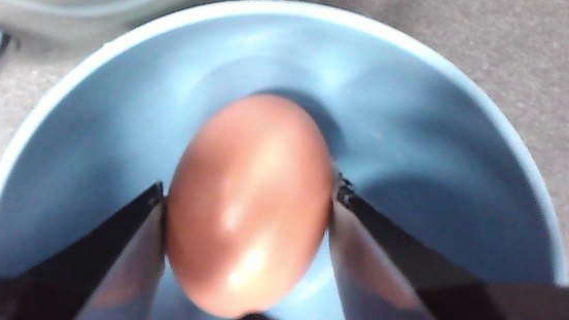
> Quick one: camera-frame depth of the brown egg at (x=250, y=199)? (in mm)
Roughly 108 millimetres.
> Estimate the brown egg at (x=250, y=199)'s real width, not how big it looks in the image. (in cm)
4.0 centimetres or so.
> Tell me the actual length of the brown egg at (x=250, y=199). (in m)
Approximately 0.056 metres.
